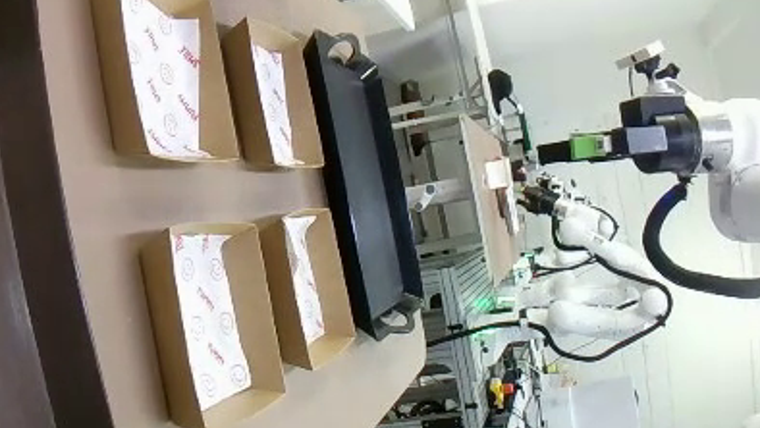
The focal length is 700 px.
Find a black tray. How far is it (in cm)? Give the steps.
Position in the image: (340, 122)
Edges: (336, 38), (393, 331)
Apparent size = √((393 − 336)² + (331 − 38)²) = 298 px
Real size ≈ 41.1 cm
Distance from the camera = focal length × real size ÷ apparent size = 700 × 41.1 ÷ 298 = 96.5 cm
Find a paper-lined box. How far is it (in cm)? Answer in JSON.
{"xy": [161, 54], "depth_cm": 50.9}
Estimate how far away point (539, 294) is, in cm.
278.8
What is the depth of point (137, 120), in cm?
44.6
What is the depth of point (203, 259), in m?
0.534
